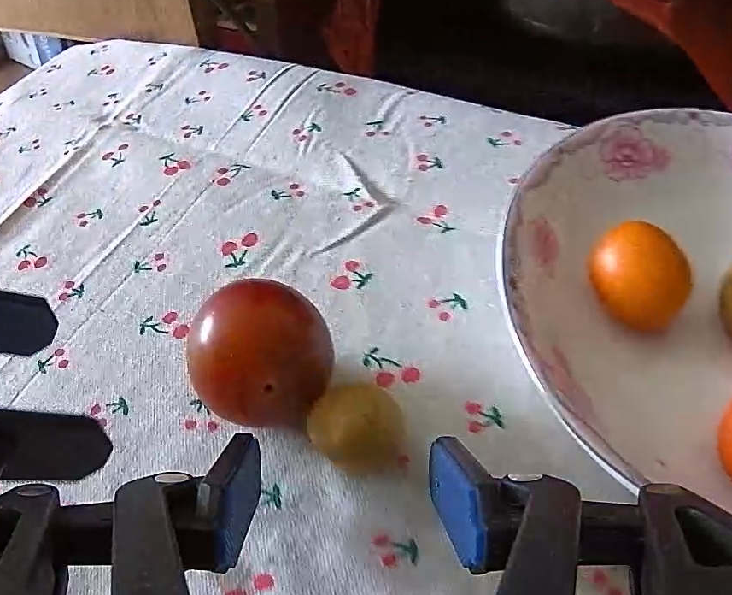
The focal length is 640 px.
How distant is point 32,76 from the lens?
35.9cm

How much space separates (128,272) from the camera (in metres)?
0.23

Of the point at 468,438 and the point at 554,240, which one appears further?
the point at 554,240

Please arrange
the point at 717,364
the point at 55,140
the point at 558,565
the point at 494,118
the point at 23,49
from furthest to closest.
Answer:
the point at 23,49 → the point at 55,140 → the point at 494,118 → the point at 717,364 → the point at 558,565

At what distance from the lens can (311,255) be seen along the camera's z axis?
9.12 inches

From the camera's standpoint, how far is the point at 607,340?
186 mm

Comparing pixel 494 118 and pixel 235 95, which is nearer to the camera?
pixel 494 118

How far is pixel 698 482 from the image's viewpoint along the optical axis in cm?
15.0

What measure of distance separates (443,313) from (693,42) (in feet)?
0.69

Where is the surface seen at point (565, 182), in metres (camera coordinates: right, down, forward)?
(0.070, -0.040, 0.211)

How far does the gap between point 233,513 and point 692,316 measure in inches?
6.36

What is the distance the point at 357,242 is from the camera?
235 millimetres

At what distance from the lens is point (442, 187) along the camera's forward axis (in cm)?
25.0

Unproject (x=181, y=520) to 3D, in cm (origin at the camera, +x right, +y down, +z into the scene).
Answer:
(-2.8, 3.4, 9.1)

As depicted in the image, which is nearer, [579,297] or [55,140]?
[579,297]

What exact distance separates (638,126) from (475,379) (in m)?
0.12

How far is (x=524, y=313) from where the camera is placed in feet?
0.56

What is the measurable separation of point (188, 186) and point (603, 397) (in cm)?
18.6

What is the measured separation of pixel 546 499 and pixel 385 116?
0.23m

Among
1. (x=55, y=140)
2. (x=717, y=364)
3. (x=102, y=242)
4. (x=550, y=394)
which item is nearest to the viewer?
(x=550, y=394)

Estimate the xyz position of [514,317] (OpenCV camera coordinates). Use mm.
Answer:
(39, 5, 165)

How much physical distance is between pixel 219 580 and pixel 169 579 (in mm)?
98

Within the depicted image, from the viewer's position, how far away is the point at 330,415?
0.16 metres
